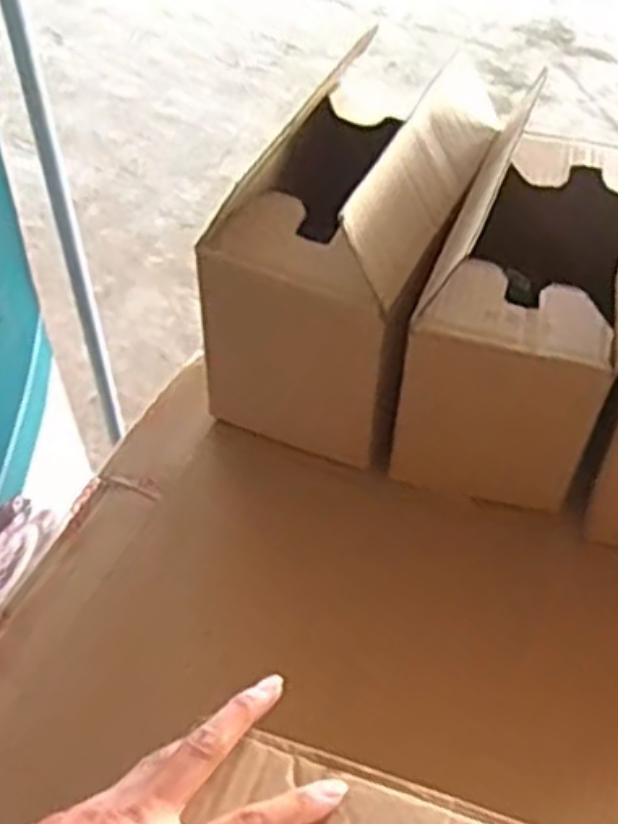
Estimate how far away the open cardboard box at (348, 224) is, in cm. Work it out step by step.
Opposite edges: (373, 30), (234, 428)
Physical size ≈ 30.6 cm
Size in pixels = √((373 - 234)² + (428 - 30)²) = 422 px
Focal length ≈ 950 px
Distance from the camera = focal length · physical size / size in pixels = 950 · 30.6 / 422 = 68.9 cm
